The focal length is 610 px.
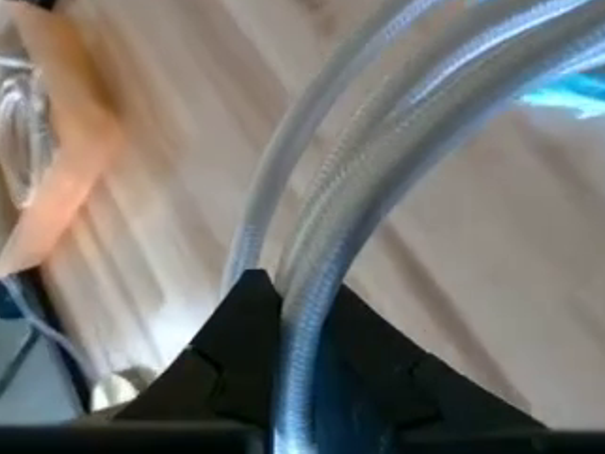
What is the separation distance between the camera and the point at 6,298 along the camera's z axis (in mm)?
686

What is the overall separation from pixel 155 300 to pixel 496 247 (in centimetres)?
32.0

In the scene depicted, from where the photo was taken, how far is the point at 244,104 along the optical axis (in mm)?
451

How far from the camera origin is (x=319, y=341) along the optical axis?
8.5 cm

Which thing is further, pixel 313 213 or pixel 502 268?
pixel 502 268

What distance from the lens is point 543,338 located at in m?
0.332

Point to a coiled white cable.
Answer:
[438,70]

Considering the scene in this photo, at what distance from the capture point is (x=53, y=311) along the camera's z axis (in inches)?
26.52

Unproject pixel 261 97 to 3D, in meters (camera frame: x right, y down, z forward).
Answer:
(-0.031, -0.094, 0.440)

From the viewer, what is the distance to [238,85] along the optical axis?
17.84 inches

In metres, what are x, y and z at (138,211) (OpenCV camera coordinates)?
(-0.152, -0.014, 0.550)

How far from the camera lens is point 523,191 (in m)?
0.329

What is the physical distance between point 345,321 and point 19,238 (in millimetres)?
603

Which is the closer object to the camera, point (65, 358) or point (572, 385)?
point (572, 385)

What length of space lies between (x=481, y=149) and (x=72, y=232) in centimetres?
45.2

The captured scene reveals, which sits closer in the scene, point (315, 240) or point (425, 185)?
point (315, 240)

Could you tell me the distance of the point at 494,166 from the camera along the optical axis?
33.8cm
